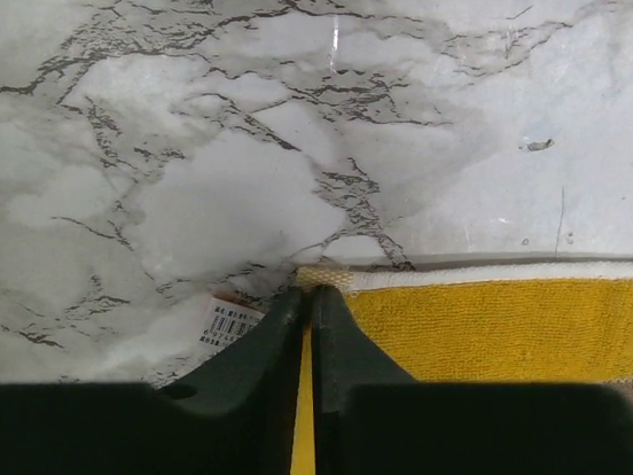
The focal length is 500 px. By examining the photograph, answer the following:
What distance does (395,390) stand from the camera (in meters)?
0.03

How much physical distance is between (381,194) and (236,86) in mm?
50

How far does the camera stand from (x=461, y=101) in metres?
0.14

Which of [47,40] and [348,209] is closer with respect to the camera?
[47,40]

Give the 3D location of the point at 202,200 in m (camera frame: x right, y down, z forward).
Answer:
(-0.031, -0.010, 0.139)

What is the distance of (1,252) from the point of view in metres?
0.14

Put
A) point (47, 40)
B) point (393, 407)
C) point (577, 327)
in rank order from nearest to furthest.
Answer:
point (393, 407) < point (47, 40) < point (577, 327)

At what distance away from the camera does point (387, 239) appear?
150mm

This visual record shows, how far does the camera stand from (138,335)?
15.1cm

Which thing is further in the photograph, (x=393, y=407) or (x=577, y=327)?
(x=577, y=327)

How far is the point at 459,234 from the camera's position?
152 mm

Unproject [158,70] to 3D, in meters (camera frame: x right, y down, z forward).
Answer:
(-0.039, -0.042, 0.125)

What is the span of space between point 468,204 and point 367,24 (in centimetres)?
6.0

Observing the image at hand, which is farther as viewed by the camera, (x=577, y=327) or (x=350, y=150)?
(x=577, y=327)

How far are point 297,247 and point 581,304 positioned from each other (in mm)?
101

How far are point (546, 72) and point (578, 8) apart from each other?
1.8 centimetres

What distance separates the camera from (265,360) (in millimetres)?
89

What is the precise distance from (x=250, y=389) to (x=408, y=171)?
0.288 ft

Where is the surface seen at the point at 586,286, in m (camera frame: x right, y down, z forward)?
(0.092, 0.017, 0.165)

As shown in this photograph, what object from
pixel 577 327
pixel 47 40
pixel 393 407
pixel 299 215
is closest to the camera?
pixel 393 407

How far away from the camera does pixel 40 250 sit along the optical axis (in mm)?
138

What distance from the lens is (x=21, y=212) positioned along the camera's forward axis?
134mm

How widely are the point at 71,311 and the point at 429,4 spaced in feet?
0.43
